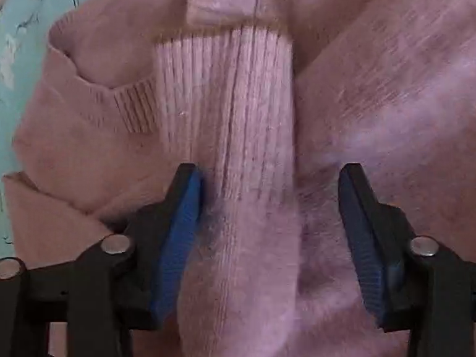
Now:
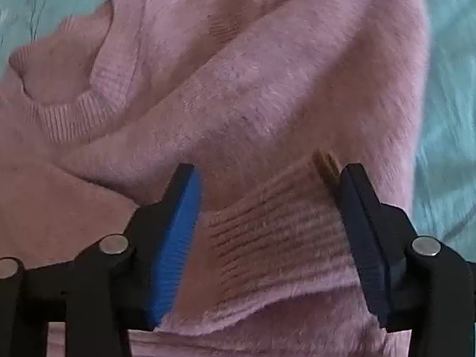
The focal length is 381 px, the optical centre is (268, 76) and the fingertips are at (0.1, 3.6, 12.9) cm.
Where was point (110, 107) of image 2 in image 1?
[229, 64]
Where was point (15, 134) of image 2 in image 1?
[75, 131]
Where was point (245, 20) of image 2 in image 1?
out of view
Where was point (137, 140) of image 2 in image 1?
[310, 113]
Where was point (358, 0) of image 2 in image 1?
out of view
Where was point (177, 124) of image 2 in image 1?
[390, 73]
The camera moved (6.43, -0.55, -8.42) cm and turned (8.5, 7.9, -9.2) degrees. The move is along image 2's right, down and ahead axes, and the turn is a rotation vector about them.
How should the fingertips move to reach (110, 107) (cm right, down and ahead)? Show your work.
In image 1: (229, 64)
Lens distortion: too large to triangulate
Depth: about 23.7 cm
Right of the camera: about -10.5 cm
Down from the camera: about 2.1 cm
Offset = (right, down, depth) - fingertips = (-10.5, 2.1, 23.7) - (0.1, 3.6, 12.9) = (-10.6, -1.5, 10.8) cm
Between the fingers? no
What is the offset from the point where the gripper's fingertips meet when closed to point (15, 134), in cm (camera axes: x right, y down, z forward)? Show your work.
In image 1: (75, 131)
Lens distortion: too large to triangulate
Depth: about 27.6 cm
Right of the camera: about -22.0 cm
Down from the camera: about 5.0 cm
Offset = (right, down, depth) - fingertips = (-22.0, 5.0, 27.6) - (0.1, 3.6, 12.9) = (-22.1, 1.4, 14.7) cm
Between the fingers? no
